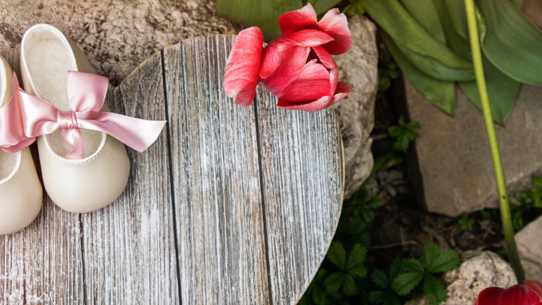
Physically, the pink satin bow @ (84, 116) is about 74 millimetres in length.
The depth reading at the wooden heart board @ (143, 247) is 406 millimetres.
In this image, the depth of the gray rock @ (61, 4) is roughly 460 millimetres.
